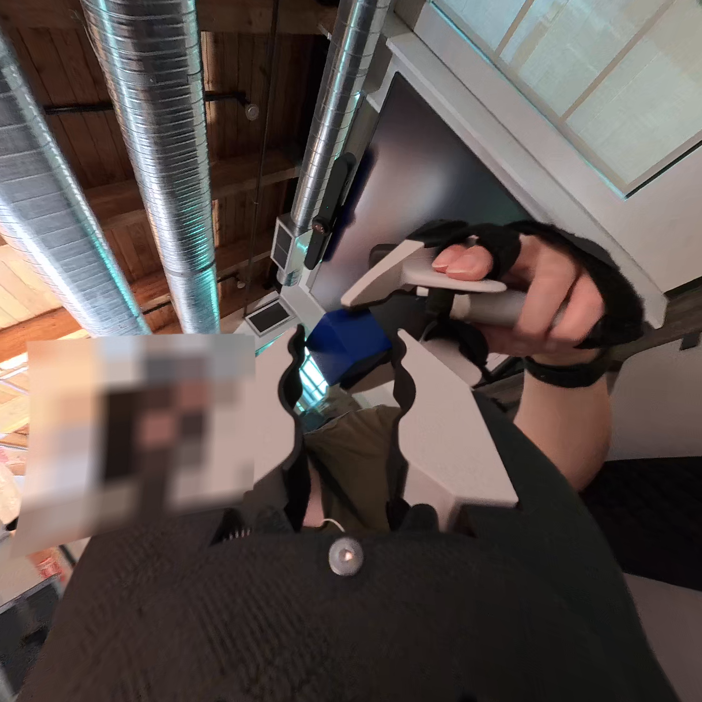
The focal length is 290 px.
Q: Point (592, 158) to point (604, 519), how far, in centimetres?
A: That's roughly 275 centimetres.
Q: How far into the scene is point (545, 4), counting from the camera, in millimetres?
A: Estimated at 1856 millimetres.
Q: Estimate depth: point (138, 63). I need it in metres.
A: The depth is 1.34 metres.
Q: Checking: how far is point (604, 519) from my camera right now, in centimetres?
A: It's about 30 centimetres away.
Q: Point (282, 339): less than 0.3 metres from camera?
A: yes
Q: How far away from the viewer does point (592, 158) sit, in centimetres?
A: 207 centimetres, roughly.
